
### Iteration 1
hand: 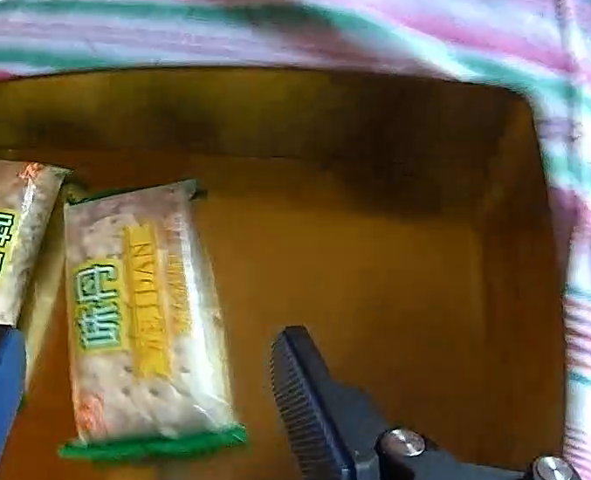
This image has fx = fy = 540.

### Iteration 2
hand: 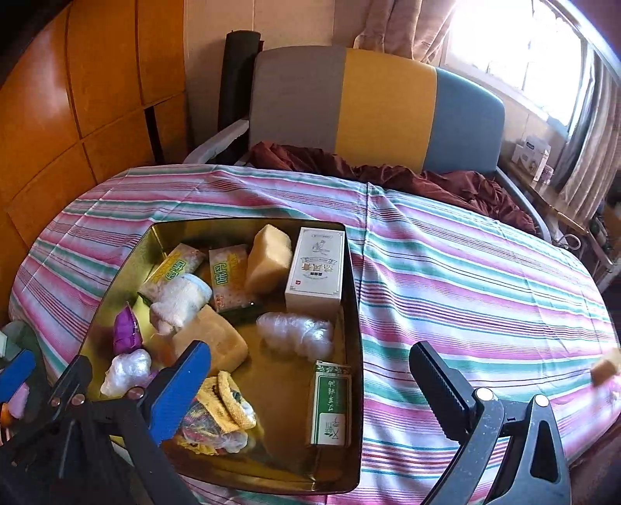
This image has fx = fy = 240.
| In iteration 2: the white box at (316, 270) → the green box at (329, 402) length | 12 cm |
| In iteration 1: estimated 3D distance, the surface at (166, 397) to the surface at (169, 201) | 7 cm |
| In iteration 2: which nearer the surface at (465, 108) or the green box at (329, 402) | the green box at (329, 402) |
